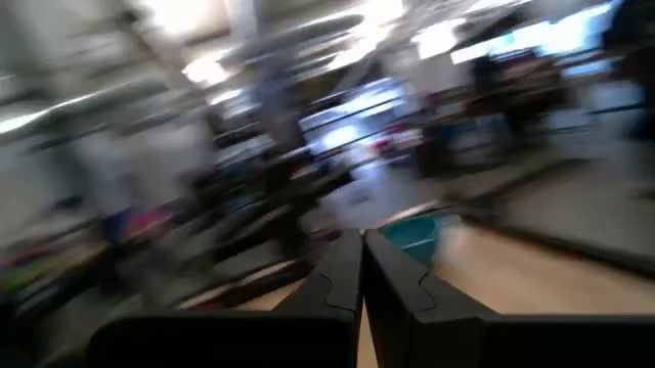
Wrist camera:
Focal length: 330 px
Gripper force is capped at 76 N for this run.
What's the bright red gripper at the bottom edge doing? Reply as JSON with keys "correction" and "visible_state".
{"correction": "the gripper is black, not red", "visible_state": "its two fingers point up into the frame, close together"}
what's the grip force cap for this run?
76 N
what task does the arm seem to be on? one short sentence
Task isn't clear from this blurred frame, the camera just seems to be moving around a workspace.
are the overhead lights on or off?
on
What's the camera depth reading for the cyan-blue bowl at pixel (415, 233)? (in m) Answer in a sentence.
From the viewpoint of this photo, the cyan-blue bowl at pixel (415, 233) is 0.65 metres away.
